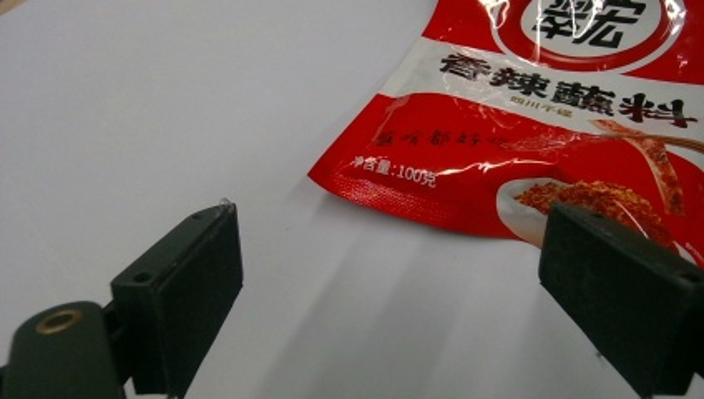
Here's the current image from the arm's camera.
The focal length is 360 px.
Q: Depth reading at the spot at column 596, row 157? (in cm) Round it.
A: around 13 centimeters
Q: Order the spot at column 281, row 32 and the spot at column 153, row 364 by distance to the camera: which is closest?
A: the spot at column 153, row 364
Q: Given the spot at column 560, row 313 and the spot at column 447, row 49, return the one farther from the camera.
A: the spot at column 447, row 49
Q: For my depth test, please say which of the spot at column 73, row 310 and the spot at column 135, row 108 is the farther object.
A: the spot at column 135, row 108
